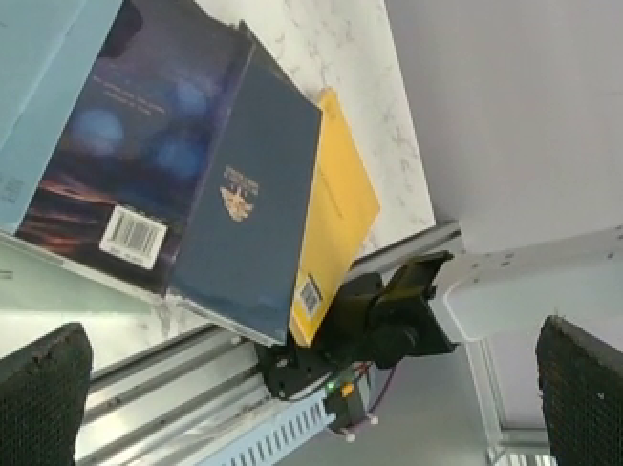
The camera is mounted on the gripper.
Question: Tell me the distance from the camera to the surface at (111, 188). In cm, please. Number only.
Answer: 47.2

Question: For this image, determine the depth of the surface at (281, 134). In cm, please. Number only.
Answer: 61.3

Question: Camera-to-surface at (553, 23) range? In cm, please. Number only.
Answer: 83.3

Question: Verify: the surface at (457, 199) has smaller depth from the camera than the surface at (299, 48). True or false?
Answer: false

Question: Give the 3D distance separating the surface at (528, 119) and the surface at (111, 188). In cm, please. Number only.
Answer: 56.3

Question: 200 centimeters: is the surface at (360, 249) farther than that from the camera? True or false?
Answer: false

